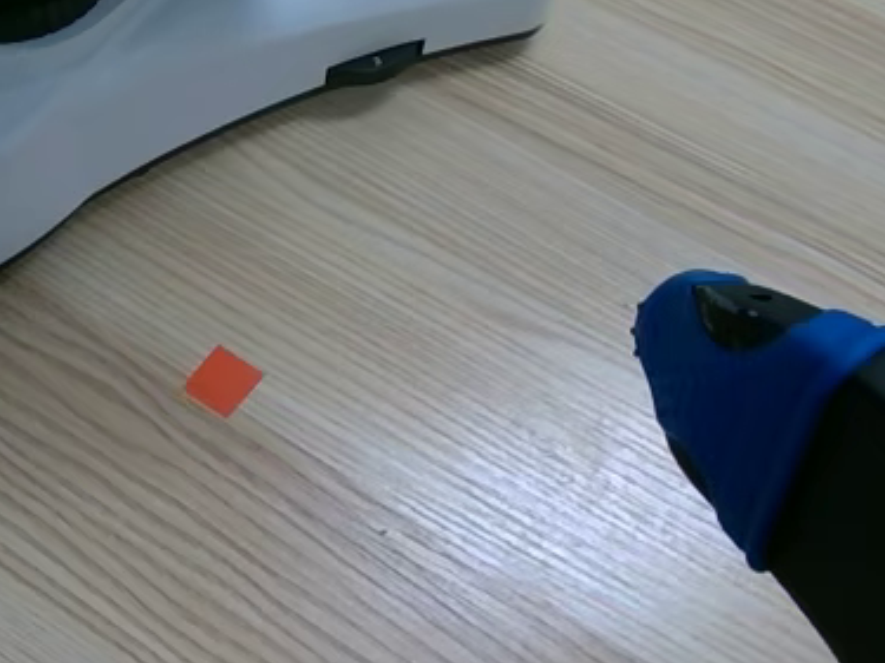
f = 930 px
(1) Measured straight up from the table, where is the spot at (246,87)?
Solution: Its height is 1.2in.
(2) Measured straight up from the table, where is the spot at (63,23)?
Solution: Its height is 3.0in.
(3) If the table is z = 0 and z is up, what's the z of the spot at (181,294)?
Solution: Its height is 0.0in.
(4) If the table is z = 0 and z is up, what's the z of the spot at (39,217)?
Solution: It's 1.0in up.
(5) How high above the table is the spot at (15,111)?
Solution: It's 2.5in up.
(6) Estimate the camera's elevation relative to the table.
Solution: It's 11.1in up.
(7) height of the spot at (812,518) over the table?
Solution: Its height is 7.8in.
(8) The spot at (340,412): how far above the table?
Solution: It's 0.0in up.
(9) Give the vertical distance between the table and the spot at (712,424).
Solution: It's 7.5in up.
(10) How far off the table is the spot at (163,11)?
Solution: It's 2.6in up.
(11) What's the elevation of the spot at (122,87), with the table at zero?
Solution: Its height is 2.2in.
